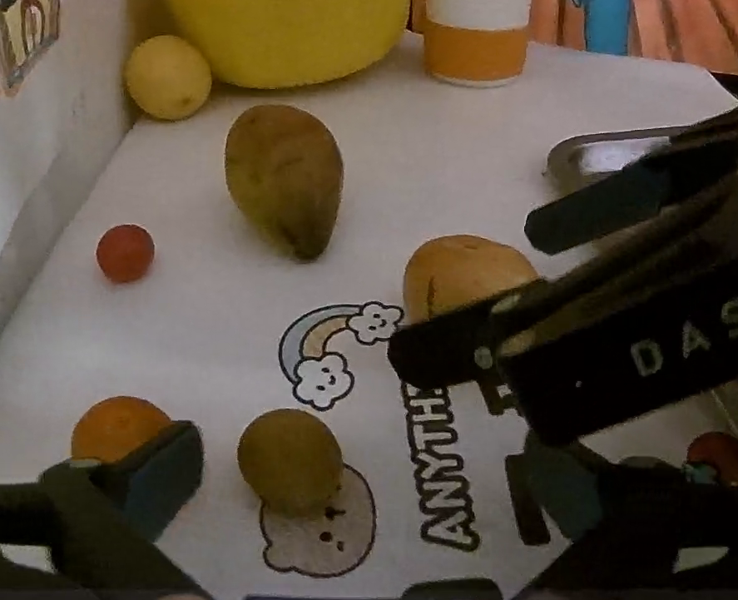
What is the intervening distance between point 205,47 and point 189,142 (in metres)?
0.074

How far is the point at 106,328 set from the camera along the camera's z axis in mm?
223

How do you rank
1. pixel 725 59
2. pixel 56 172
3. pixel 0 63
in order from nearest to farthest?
pixel 0 63 → pixel 56 172 → pixel 725 59

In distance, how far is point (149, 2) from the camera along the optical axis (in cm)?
38.6

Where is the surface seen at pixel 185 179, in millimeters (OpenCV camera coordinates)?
(-98, -64, 316)

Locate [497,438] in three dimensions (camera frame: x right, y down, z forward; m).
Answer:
(0.040, 0.043, 0.184)

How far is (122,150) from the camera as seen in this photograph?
346mm

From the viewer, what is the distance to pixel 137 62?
357 millimetres

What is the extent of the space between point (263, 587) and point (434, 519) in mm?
50

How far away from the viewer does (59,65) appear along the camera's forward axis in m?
0.258

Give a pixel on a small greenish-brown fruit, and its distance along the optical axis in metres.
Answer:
(289,462), 0.153 metres

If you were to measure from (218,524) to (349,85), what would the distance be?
1.117ft

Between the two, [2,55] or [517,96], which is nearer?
[2,55]

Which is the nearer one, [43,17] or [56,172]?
[43,17]

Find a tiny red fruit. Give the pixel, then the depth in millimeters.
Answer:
[126, 254], 238 millimeters

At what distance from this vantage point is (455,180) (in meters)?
0.314

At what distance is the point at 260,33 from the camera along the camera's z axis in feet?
1.162

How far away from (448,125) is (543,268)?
0.492ft

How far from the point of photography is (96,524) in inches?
3.09
